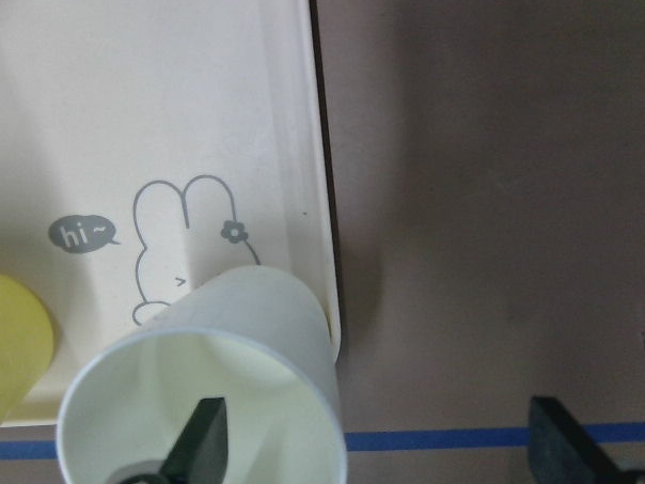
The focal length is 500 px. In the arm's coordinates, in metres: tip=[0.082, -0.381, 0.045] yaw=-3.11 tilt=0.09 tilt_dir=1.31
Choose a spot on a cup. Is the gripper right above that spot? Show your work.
Cup: at (246, 340)
Where the gripper would land: (377, 337)
Gap right in the image ≈ -0.035 m
Gap up in the image ≈ 0.037 m
Image right, in the arm's axes = (cos(yaw), sin(yaw)) = (cos(-3.11), sin(-3.11)) = (-1.000, -0.032)
Image up, in the arm's axes = (-sin(yaw), cos(yaw)) = (0.032, -1.000)
Move = gap right · image right + gap up · image up = -0.035 · (-1.000, -0.032) + 0.037 · (0.032, -1.000) = (0.036, -0.036) m
New position = tip + move = (0.082, -0.381) + (0.036, -0.036) = (0.118, -0.417) m
Distance to move = √(0.036² + (-0.036)²) = 0.051 m
Lined up (within 0.02 m)? 0.051 ≥ 0.02, so no
